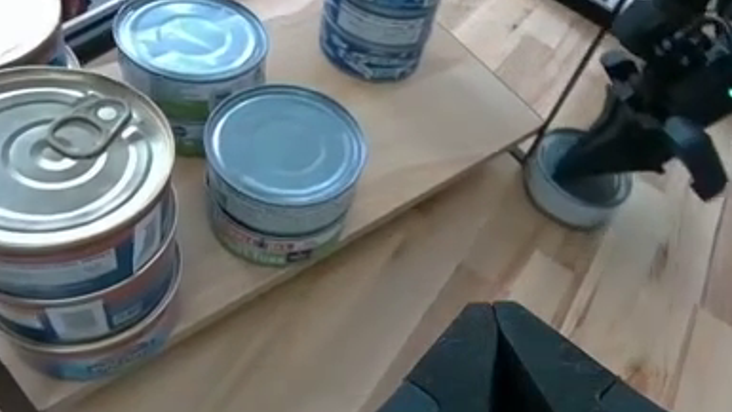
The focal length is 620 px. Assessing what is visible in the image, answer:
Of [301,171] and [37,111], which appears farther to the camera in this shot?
[301,171]

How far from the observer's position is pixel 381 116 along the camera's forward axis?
473 millimetres

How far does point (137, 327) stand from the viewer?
12.17 inches

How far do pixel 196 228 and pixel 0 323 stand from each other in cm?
11.6

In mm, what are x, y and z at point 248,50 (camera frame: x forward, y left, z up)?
(382, 69, 93)

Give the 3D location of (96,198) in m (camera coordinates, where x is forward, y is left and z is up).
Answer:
(0.245, 0.100, 0.003)

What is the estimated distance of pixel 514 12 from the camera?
2.193ft

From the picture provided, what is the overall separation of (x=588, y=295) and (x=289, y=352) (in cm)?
22.8

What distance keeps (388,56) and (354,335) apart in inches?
8.36

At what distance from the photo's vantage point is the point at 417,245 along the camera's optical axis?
455 millimetres

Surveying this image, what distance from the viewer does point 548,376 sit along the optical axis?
0.239 feet

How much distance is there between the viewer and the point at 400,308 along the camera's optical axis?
420 mm

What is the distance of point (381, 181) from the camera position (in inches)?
17.27

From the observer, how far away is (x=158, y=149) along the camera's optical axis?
258mm

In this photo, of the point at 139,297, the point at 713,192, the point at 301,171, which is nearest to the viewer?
the point at 139,297

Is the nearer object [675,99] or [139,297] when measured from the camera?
[139,297]

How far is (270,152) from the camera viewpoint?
0.34 meters

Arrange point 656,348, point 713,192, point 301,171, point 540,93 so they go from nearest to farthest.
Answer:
point 301,171 < point 713,192 < point 656,348 < point 540,93

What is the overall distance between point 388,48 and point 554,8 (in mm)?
317

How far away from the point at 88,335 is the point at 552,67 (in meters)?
0.50

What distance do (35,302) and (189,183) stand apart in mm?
147

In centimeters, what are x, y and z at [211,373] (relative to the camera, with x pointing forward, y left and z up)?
(37.3, 8.9, -9.9)
